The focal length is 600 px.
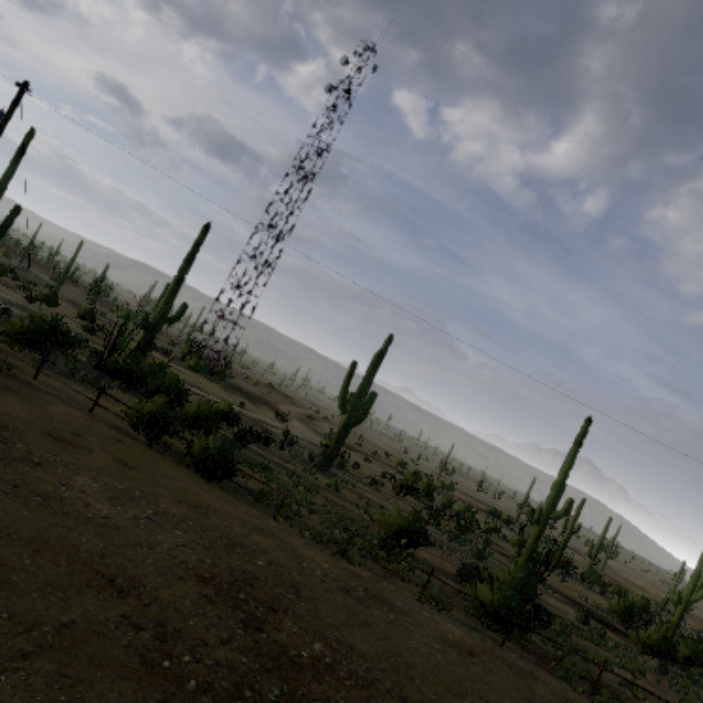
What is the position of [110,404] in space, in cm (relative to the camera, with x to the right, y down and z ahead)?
(-941, 221, 2440)

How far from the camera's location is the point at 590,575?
59.7 m

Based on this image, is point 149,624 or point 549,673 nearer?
point 149,624

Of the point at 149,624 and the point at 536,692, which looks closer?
the point at 149,624

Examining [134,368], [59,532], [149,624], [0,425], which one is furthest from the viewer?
[134,368]

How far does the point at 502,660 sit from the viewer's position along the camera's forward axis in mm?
14776

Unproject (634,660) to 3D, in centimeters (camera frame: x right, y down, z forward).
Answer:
(1200, 1316, 2423)

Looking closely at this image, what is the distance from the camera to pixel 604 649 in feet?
81.7

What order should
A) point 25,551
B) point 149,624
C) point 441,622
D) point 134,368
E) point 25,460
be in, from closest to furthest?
point 149,624 → point 25,551 → point 25,460 → point 441,622 → point 134,368

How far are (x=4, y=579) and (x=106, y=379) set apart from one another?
910 inches

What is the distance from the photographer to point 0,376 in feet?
65.0

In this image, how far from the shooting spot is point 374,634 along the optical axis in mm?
11957

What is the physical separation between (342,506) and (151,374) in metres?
11.2

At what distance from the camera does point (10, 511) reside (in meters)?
9.82

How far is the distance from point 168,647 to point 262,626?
2182 millimetres

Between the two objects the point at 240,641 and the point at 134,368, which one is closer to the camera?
the point at 240,641

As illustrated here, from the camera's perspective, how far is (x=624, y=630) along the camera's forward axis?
36434mm

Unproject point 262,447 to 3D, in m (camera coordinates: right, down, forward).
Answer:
(-4.90, 5.63, 34.46)

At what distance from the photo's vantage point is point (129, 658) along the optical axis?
7.23m

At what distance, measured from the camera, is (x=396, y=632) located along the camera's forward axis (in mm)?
12746

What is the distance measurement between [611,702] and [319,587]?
31.1 feet

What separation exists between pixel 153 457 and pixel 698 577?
36091mm

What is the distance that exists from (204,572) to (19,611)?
409 centimetres
